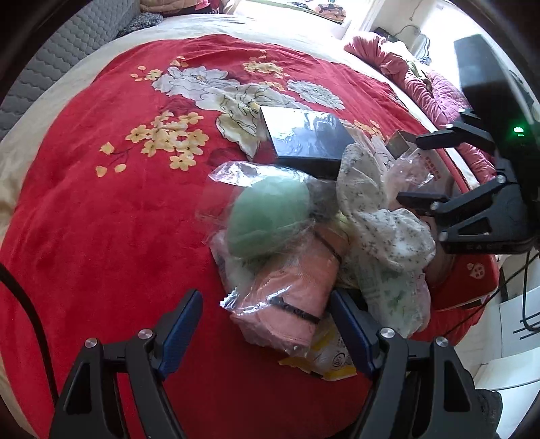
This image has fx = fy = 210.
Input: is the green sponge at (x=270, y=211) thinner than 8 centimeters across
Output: yes
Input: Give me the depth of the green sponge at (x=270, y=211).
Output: 11.0 centimeters
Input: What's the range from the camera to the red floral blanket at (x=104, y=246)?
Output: 11.6 centimeters
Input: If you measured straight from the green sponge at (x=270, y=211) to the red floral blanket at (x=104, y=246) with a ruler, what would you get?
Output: 12.2 centimeters
